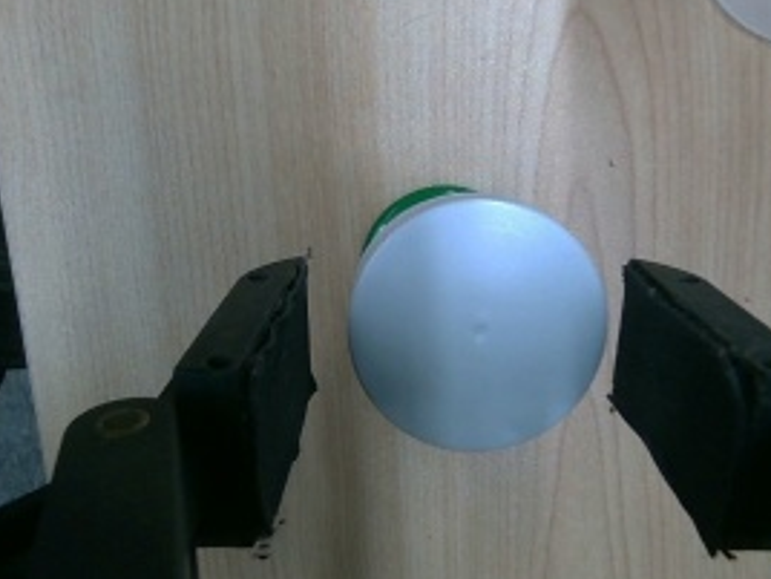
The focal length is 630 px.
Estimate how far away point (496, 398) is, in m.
0.097
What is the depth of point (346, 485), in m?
0.157
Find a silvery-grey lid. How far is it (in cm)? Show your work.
Location: (478, 338)
Edge pixels: (349, 322), (605, 322)
Size in pixels = 605 - 349 = 256 px
Real size ≈ 4.0 cm
Distance from the camera = focal length · real size / size in pixels = 630 · 4.0 / 256 = 9.8 cm
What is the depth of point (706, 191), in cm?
14.8
